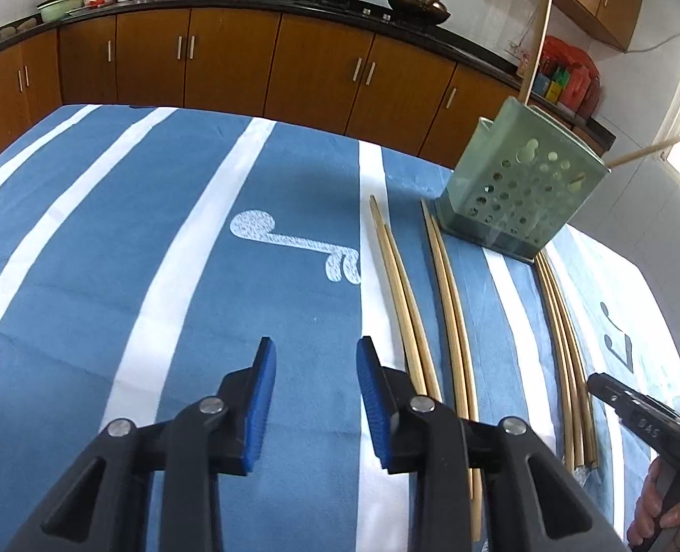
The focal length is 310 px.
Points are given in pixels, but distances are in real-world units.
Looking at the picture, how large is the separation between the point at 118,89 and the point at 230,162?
1.39m

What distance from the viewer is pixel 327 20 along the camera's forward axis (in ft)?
2.95

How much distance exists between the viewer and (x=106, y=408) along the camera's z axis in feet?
0.37

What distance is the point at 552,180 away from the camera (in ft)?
0.73

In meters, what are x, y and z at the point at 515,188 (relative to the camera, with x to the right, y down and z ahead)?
(0.156, -0.076, 0.237)

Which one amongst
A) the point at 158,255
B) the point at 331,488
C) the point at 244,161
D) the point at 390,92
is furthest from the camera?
the point at 390,92

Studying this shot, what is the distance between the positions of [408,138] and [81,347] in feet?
4.80

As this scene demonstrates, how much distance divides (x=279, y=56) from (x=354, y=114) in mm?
415

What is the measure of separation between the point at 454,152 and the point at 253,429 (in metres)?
1.57

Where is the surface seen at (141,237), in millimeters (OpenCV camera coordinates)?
(-135, -26, 182)

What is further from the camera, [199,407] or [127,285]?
[127,285]

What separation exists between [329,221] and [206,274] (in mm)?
107

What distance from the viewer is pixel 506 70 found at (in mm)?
1443

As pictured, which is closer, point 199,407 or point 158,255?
point 199,407

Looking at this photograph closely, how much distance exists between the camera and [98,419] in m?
0.11

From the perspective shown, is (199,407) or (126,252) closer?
(199,407)

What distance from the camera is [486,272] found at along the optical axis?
264 millimetres

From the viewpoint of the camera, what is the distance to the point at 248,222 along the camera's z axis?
8.62 inches

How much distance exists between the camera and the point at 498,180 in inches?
9.22

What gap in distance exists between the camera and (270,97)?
1148 mm

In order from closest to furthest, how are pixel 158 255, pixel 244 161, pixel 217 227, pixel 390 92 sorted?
pixel 158 255
pixel 217 227
pixel 244 161
pixel 390 92

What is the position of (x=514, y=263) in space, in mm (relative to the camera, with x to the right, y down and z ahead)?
(183, -12, 291)

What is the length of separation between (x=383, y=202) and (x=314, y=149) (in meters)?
0.10
